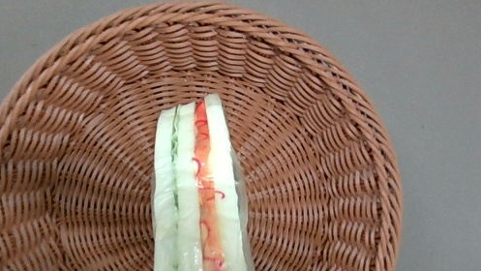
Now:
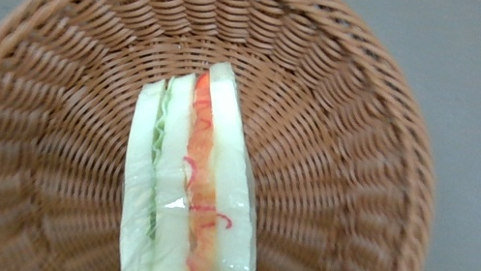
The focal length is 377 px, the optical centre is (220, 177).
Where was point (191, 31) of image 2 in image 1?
[195, 67]
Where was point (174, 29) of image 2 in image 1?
[181, 65]
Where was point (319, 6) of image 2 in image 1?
[304, 49]
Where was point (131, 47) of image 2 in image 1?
[143, 80]
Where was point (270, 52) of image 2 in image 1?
[263, 85]
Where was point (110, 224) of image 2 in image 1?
[122, 235]
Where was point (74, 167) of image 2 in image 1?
[90, 184]
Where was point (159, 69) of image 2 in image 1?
[168, 98]
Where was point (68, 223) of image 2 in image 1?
[83, 234]
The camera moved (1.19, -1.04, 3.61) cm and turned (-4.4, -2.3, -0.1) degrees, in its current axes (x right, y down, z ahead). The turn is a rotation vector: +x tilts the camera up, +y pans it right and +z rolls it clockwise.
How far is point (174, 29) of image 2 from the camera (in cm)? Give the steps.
In image 1: (181, 65)
Lens distortion: small
Without the rotation = (181, 65) rotated by (4.4, 2.3, 0.1) degrees = (196, 33)
Parallax in x = 196 - 174 = 22 px
Pixels from centre = 196 - 220 = -24 px
Depth = (focal length * move right - pixels from centre * move ahead) / parallax = (377 * 1.19 - (-24) * 3.61) / 22 = (448.63 - (-86.64)) / 22 = 535.27 / 22 = 24.3 cm
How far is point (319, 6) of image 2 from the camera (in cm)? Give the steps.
In image 1: (304, 49)
Lens distortion: small
Without the rotation = (304, 49) rotated by (4.4, 2.3, 0.1) degrees = (323, 14)
Parallax in y = 14 - 6 = 8 px, too small to triangulate
Estimated depth ~ 20.2 cm
